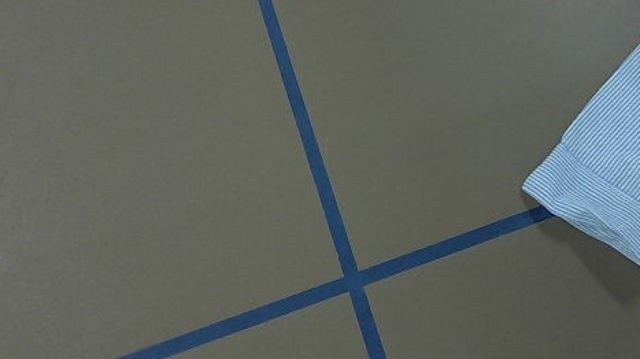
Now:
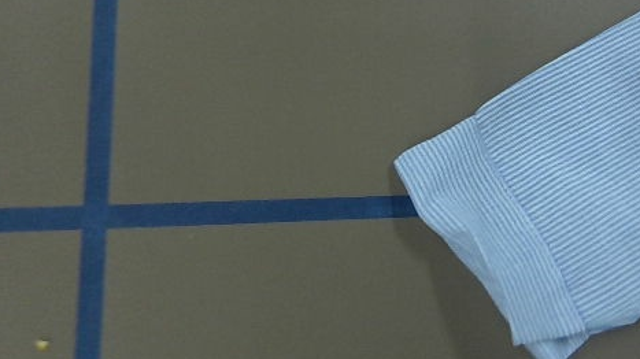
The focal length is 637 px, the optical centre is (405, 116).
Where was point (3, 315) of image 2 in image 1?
[322, 358]
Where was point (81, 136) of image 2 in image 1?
[329, 234]
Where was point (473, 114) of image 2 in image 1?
[560, 141]
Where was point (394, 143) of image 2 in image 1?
[517, 176]
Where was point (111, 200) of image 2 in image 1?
[359, 267]
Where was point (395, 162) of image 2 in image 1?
[523, 187]
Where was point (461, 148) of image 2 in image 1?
[561, 164]
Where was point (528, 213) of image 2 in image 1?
[621, 189]
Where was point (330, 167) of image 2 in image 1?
[484, 204]
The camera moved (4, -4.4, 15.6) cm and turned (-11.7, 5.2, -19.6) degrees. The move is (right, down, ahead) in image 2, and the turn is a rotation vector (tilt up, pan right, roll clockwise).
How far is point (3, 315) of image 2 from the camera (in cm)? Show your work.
Same point in image 1: (322, 358)
Lens distortion: small
Corrected for the turn = (322, 358) rotated by (11.7, -5.2, 19.6) degrees = (216, 174)
Parallax in x = 216 - 3 = 213 px
Pixels from centre = 216 - 405 = -189 px
Depth = (focal length * move right - pixels from centre * move ahead) / parallax = (637 * 4 - (-189) * 15.6) / 213 = (2548 - (-2948.4)) / 213 = 5496.4 / 213 = 25.8 cm
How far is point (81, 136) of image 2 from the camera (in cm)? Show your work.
Same point in image 1: (329, 234)
Lens distortion: small
Corrected for the turn = (329, 234) rotated by (11.7, -5.2, 19.6) degrees = (258, 64)
Parallax in x = 258 - 81 = 177 px
Pixels from centre = 258 - 405 = -147 px
Depth = (focal length * move right - pixels from centre * move ahead) / parallax = (637 * 4 - (-147) * 15.6) / 177 = (2548 - (-2293.2)) / 177 = 4841.2 / 177 = 27.4 cm
